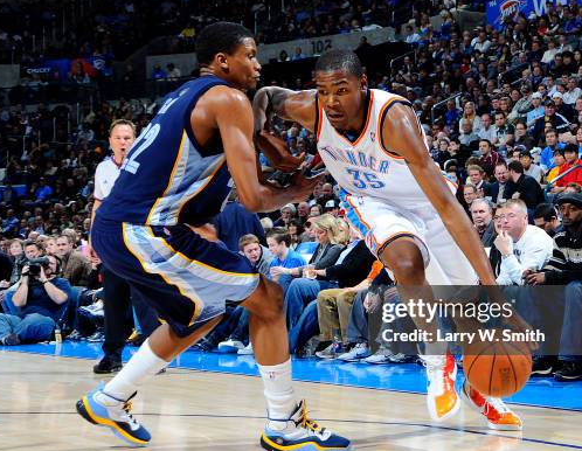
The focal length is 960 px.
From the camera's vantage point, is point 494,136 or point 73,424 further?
point 494,136

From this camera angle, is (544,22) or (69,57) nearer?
(544,22)

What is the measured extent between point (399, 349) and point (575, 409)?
255 centimetres

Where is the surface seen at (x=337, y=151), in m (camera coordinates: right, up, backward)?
(0.21, 0.33, -4.34)

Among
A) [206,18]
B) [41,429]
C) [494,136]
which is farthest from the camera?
[206,18]

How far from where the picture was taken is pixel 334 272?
7850 mm

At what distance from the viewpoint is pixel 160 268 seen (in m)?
3.64

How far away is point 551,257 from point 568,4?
10.3 metres

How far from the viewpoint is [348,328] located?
7.61 metres

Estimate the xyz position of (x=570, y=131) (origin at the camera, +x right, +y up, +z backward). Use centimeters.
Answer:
(346, 116, -1186)

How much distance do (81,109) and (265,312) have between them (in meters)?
20.8

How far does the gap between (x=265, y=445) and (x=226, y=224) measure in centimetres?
459

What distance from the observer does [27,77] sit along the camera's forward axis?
86.5 feet

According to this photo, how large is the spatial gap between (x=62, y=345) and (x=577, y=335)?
5444mm

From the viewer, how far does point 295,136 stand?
54.5 ft

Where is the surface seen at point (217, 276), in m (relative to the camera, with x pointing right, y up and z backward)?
(-0.28, -0.19, -3.64)

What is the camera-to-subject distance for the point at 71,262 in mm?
10618

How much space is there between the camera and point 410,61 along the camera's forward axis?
18.5 m

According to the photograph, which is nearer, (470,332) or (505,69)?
(470,332)

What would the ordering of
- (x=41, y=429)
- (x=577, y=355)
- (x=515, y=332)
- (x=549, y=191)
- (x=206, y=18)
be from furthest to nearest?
1. (x=206, y=18)
2. (x=549, y=191)
3. (x=577, y=355)
4. (x=41, y=429)
5. (x=515, y=332)

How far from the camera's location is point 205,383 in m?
6.26

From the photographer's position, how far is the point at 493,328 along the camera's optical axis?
12.9 feet

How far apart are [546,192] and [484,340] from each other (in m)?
6.58
